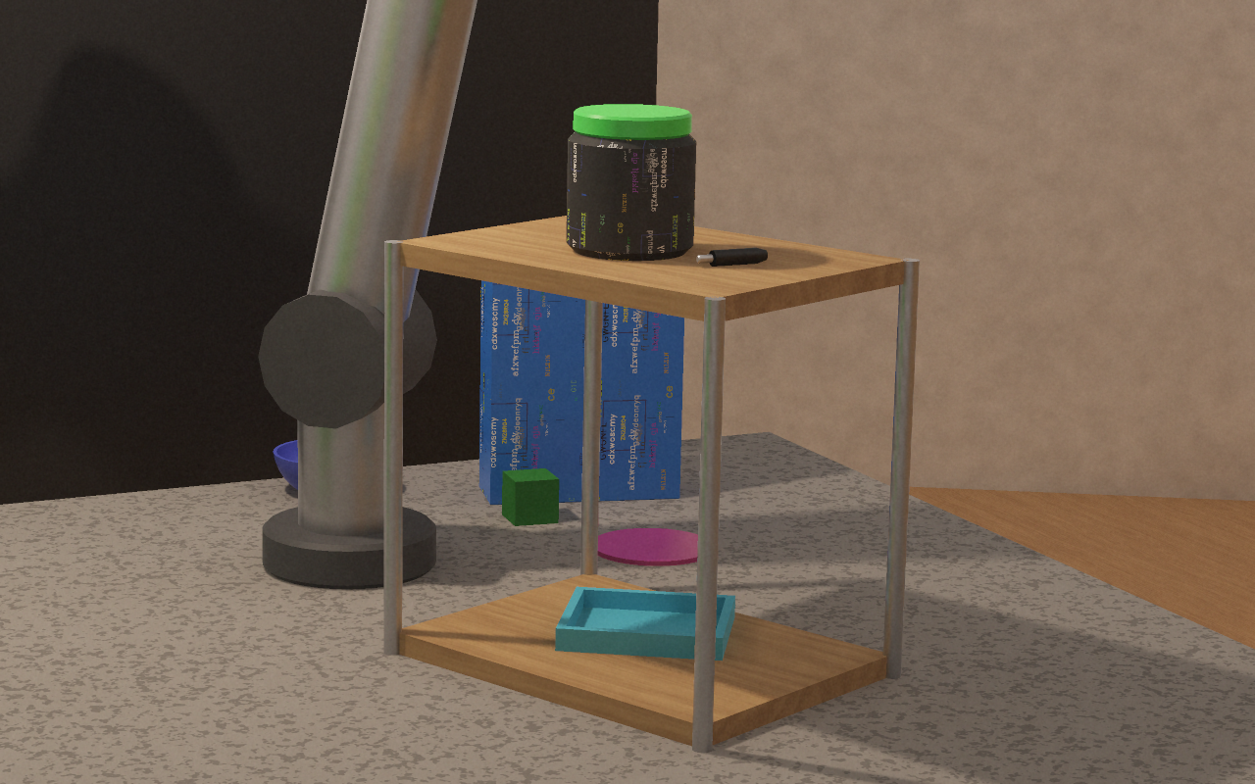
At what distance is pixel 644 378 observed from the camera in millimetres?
2331

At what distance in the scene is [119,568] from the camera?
2116 millimetres

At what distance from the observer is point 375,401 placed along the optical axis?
2043 mm

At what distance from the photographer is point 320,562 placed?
2069 millimetres

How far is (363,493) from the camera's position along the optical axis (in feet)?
6.85

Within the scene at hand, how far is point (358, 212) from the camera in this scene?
6.671 feet

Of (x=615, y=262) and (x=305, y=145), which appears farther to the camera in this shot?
(x=305, y=145)

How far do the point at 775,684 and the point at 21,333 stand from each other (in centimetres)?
102.1

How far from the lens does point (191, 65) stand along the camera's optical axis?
8.458 feet

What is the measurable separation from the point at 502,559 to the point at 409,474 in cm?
28.0

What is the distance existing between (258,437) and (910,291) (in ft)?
3.35

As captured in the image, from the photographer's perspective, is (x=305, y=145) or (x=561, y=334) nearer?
(x=561, y=334)

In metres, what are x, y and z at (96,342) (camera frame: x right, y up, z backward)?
(-0.505, 0.047, -2.593)

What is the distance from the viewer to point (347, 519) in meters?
2.09

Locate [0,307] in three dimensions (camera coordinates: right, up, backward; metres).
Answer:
(-0.585, 0.079, -2.545)

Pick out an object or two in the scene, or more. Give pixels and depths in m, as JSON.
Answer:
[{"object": "plug", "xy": [733, 257], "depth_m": 1.795}, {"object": "block", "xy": [529, 497], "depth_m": 2.261}]

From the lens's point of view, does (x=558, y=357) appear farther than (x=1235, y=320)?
No

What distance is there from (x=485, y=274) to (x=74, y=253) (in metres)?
0.87
